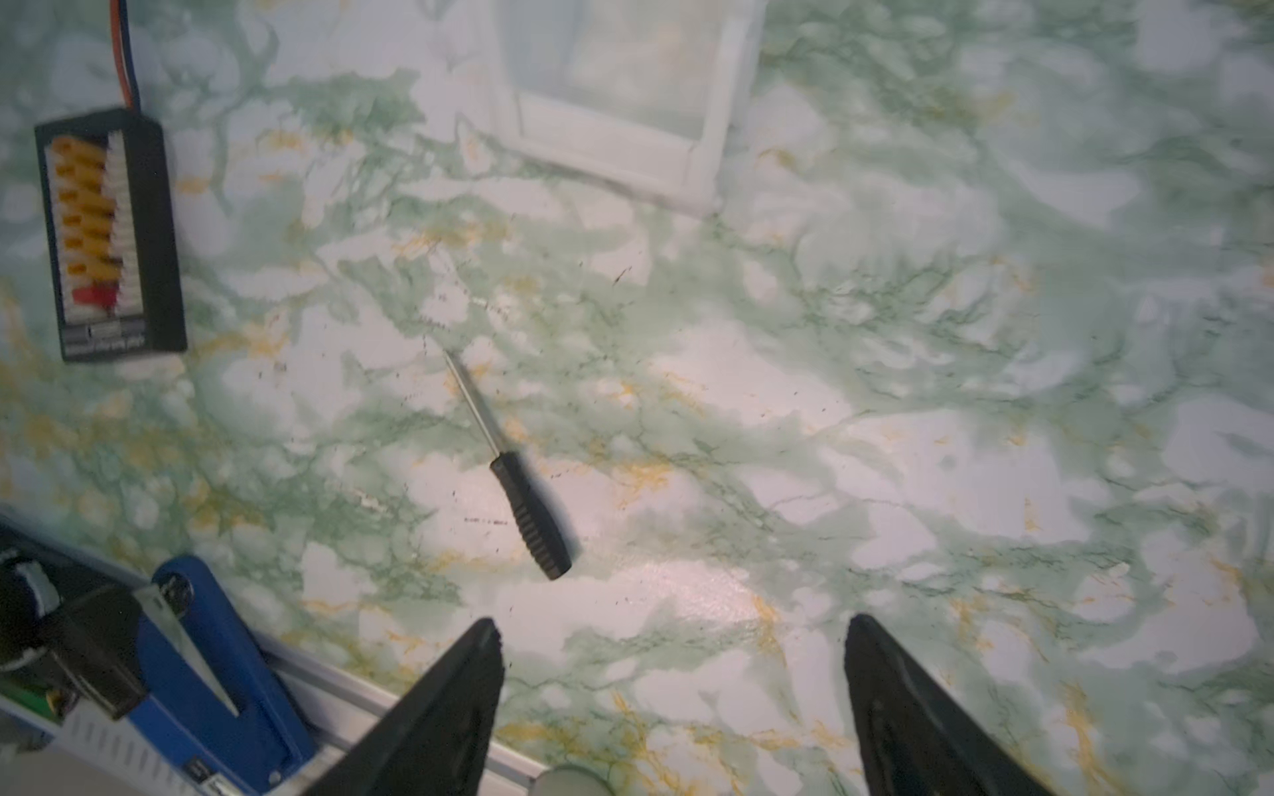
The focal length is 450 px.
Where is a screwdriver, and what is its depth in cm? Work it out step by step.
Position in the image: (537, 526)
Edge pixels: (470, 382), (560, 576)
Span in the image = √((560 − 470)² + (576 − 382)²) = 214 px
True span ≈ 12.1 cm
Depth = focal length × true span / span in the image = 450 × 12.1 / 214 = 25.4 cm
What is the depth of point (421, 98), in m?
0.27
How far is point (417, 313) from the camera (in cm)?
27.6
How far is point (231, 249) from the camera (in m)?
0.29
